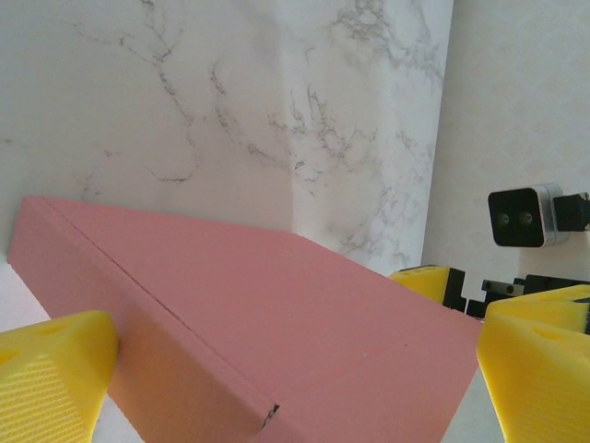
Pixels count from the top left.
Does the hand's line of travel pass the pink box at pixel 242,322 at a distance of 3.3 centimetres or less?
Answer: yes
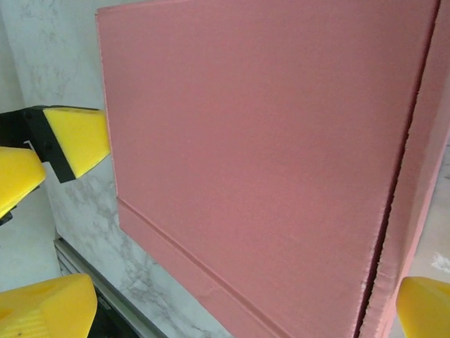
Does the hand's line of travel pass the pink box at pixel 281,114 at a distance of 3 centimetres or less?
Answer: no
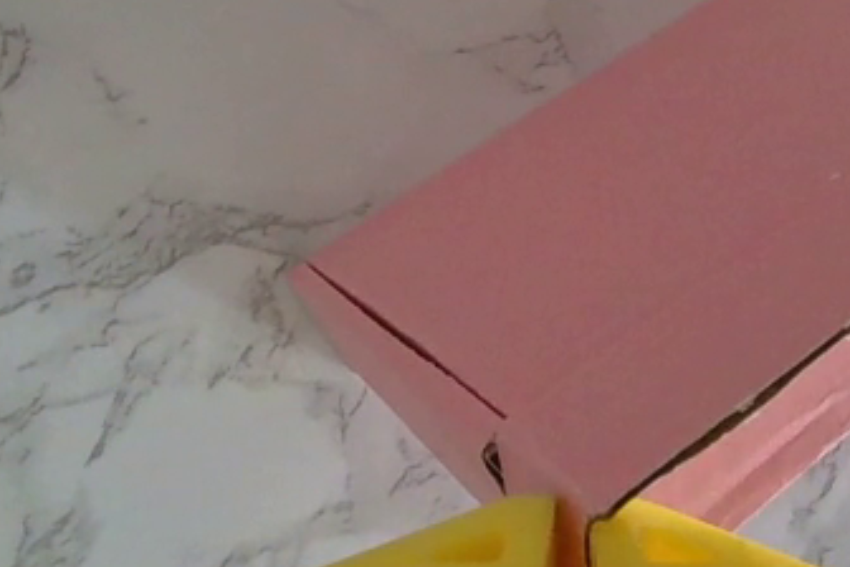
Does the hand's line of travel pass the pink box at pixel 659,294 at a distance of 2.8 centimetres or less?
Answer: yes
